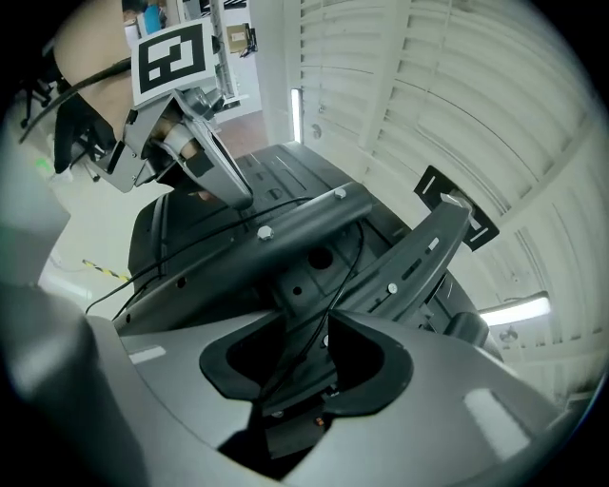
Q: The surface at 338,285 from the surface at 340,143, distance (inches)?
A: around 74.2 inches
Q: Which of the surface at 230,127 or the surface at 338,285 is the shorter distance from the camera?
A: the surface at 338,285
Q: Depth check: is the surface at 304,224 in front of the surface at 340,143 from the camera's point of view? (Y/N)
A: Y
